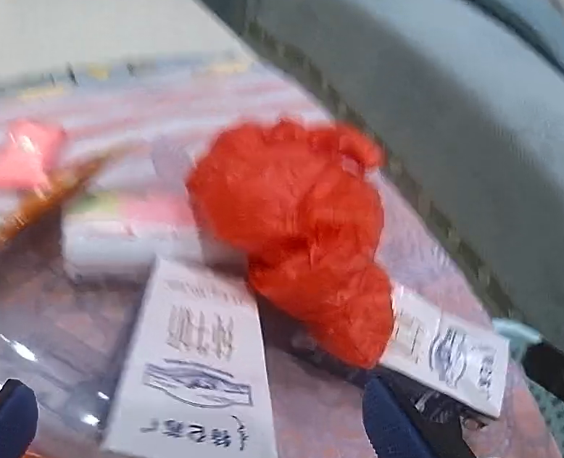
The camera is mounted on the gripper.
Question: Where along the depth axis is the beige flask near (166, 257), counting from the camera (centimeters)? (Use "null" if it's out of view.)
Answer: null

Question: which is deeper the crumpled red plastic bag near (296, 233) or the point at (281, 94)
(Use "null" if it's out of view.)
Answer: point at (281, 94)

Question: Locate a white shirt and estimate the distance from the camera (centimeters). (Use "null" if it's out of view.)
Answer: null

